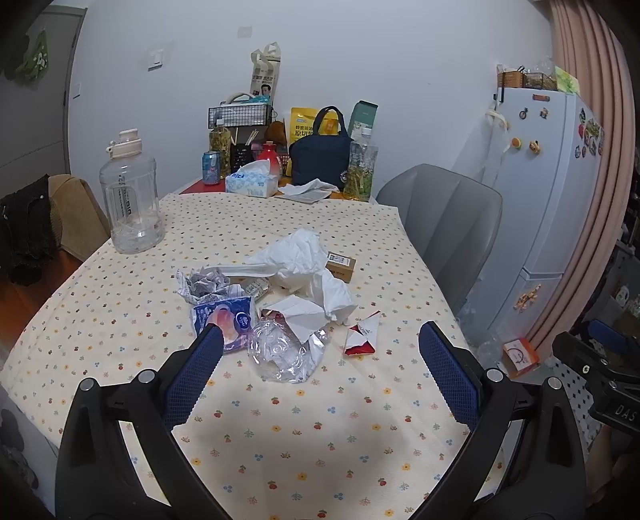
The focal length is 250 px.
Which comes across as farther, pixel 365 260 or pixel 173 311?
pixel 365 260

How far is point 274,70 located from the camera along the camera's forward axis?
786mm

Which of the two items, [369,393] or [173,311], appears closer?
[369,393]

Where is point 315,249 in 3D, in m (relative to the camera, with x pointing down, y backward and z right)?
(-0.008, -0.283, -0.005)

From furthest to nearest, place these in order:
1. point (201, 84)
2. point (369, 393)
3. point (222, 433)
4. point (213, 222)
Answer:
1. point (201, 84)
2. point (213, 222)
3. point (369, 393)
4. point (222, 433)

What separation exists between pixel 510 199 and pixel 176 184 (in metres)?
1.663

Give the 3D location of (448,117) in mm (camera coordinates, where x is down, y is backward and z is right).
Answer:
(-692, -961, 641)

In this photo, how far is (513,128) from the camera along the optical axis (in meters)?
0.793

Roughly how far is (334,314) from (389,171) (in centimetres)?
103.5

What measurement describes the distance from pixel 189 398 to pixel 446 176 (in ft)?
2.998

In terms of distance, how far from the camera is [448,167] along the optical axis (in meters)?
1.103

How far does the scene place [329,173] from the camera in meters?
0.771

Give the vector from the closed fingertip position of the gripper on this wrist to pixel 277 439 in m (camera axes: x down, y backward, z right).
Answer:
(0.120, -0.034, -0.035)

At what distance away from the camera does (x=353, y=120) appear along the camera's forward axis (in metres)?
0.936

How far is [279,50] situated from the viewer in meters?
0.778

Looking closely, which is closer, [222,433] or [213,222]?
[222,433]

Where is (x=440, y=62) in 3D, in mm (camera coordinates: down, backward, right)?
(-942, -808, 585)

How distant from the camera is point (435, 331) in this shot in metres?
0.096

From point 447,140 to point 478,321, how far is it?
972mm

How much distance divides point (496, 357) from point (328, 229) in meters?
0.967

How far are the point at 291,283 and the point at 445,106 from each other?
1.188m

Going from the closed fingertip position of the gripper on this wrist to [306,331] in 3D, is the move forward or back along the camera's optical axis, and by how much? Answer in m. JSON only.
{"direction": "forward", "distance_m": 0.101}

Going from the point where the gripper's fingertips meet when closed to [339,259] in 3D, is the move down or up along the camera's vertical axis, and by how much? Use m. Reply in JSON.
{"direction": "up", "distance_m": 0.030}

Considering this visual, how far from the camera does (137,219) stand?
35.7 cm

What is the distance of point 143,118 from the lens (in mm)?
870

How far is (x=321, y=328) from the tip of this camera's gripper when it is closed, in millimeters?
121

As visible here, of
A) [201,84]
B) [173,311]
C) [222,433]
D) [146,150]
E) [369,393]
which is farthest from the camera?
[146,150]
